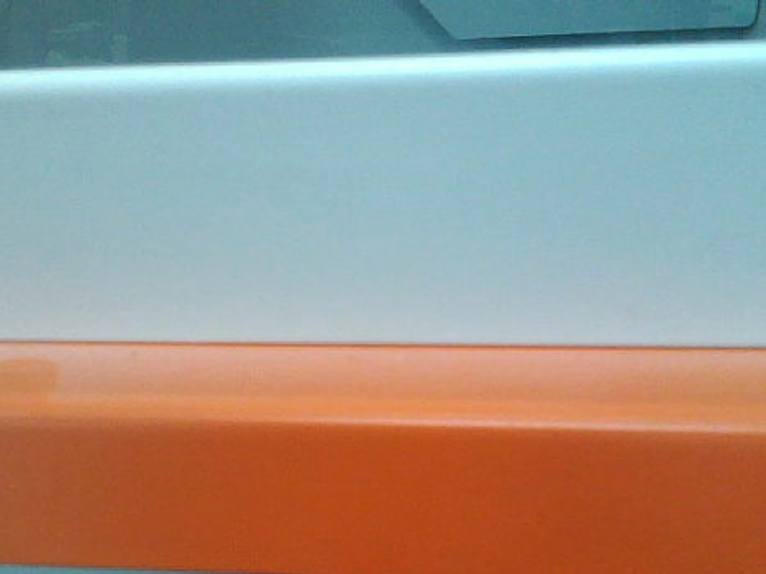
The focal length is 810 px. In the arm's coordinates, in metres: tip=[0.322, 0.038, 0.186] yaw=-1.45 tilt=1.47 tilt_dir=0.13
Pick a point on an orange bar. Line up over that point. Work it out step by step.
Orange bar: pixel (355, 476)
Spot straight below the gripper: (351, 568)
Gap right in the image ~ 0.001 m
Gap up in the image ~ -0.021 m, after correcting for the viewing angle (in raw pixels, the point is above the landing spot)
Image right, in the arm's axes = (cos(yaw), sin(yaw)) = (cos(-1.45), sin(-1.45)) = (0.121, -0.993)
Image up, in the arm's axes = (-sin(yaw), cos(yaw)) = (0.993, 0.121)
Move = gap right * image right + gap up * image up = 0.001 * (0.121, -0.993) + (-0.021) * (0.993, 0.121) = (-0.021, -0.004) m
New position = tip + move = (0.322, 0.038) + (-0.021, -0.004) = (0.301, 0.034) m
Distance to move = sqrt((-0.021)**2 + (-0.004)**2) = 0.021 m
Lined up to begin with (within 0.02 m)? 0.021 >= 0.02, so no
